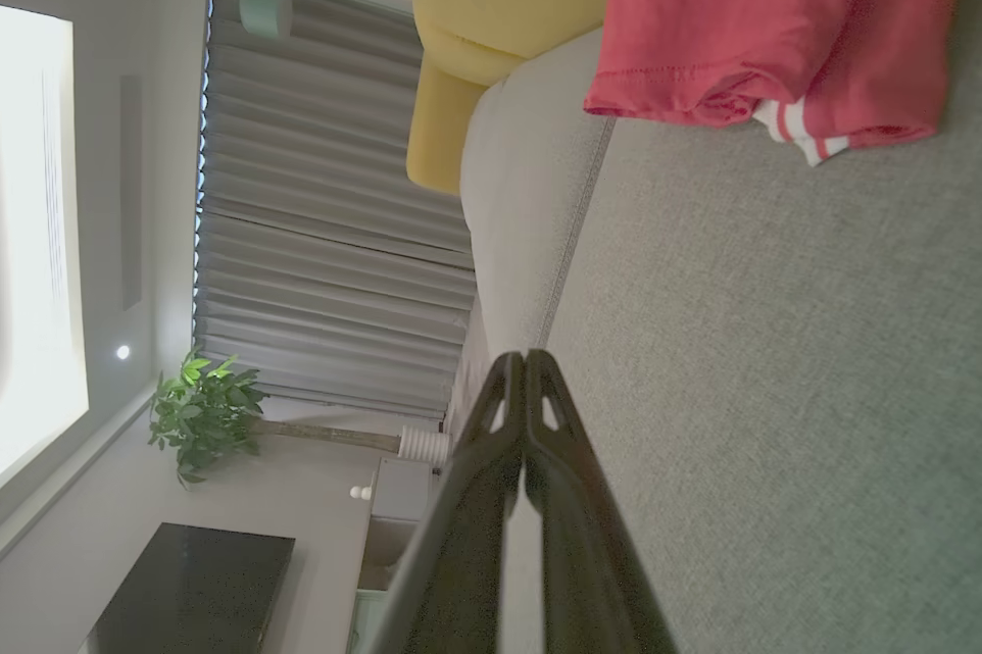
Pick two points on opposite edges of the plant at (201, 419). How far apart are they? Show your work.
Real size ≈ 73.8 cm
Opposite edges: (168, 445), (254, 378)
Size in the image = √((254 − 168)² + (445 − 378)²) = 109 px
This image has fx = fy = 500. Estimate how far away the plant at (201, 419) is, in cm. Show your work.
Depth = focal length × real size / size in the image = 500 × 73.8 / 109 = 338.5 cm
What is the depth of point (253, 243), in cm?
367.4
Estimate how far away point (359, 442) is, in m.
3.624
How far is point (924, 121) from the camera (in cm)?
12.3
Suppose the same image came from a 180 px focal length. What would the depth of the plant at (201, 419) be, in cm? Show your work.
Depth = focal length × real size / size in the image = 180 × 73.8 / 109 = 121.9 cm
